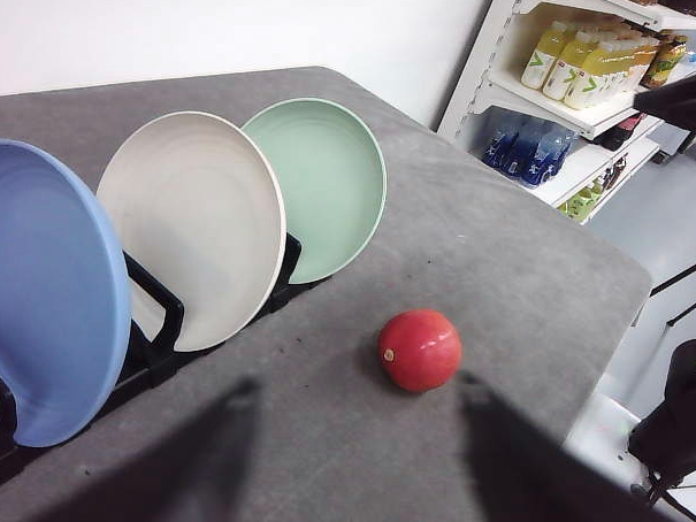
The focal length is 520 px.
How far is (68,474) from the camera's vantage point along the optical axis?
374 mm

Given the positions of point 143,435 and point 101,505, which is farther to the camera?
point 143,435

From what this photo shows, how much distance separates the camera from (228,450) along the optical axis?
3.79 inches

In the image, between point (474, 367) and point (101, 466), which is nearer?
point (101, 466)

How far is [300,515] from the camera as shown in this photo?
395mm

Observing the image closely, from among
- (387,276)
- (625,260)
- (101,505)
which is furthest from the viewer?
(625,260)

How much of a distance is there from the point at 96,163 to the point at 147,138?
0.216m

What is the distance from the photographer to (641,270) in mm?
867

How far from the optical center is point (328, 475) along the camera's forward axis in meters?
0.426

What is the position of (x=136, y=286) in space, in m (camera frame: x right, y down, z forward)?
(-0.197, 0.024, 0.494)

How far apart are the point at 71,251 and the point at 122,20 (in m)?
0.567

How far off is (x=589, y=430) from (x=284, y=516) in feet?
1.127

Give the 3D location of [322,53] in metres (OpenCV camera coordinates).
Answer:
(-0.056, -0.460, 1.164)

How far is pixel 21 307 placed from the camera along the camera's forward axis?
38.7 cm

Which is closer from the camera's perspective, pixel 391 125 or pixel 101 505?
pixel 101 505

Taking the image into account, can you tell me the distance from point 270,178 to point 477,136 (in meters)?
1.588

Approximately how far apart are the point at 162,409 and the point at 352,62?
40.66 inches

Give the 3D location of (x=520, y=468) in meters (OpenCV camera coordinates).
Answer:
(0.028, 0.034, 0.084)

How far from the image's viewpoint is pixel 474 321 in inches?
25.15

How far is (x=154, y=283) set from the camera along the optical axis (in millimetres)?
434

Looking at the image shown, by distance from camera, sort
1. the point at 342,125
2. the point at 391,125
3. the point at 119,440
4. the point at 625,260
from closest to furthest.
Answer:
the point at 119,440 → the point at 342,125 → the point at 625,260 → the point at 391,125

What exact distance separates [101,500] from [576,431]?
565 mm

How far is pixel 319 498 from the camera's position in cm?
40.9
